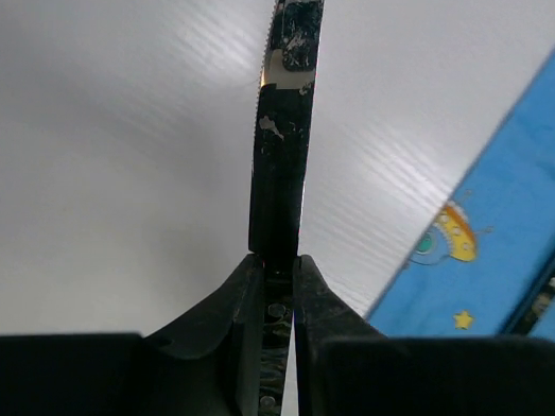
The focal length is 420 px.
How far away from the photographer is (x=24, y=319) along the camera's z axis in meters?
0.21

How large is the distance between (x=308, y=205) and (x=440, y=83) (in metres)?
0.09

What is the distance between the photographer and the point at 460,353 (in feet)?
0.11

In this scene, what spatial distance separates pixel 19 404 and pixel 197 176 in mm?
176

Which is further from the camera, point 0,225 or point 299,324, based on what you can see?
point 0,225

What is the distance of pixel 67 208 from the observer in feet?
0.67

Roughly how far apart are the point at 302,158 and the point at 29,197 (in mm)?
147

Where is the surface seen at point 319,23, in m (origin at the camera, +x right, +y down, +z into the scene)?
(0.012, -0.051, 0.114)

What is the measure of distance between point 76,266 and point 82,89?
8.6 cm

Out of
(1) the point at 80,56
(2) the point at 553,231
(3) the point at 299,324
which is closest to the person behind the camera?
(3) the point at 299,324

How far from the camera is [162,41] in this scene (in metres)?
0.19

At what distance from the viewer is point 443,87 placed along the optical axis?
0.20 m

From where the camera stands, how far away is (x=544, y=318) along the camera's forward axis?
9.55 inches

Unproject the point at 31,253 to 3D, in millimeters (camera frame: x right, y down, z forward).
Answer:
(-120, 22, 207)

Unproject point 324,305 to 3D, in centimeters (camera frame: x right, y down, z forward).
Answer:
(1.1, 2.2, 9.3)

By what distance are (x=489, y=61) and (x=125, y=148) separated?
18.3cm

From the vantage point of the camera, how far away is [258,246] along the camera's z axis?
0.13m

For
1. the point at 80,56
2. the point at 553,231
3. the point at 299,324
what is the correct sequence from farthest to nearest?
the point at 553,231, the point at 80,56, the point at 299,324

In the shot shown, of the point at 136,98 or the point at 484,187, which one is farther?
the point at 484,187

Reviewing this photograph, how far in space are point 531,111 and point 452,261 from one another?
3.52 inches

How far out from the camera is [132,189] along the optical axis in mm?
203

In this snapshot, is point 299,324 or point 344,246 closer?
point 299,324

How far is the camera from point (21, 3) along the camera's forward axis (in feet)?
0.59
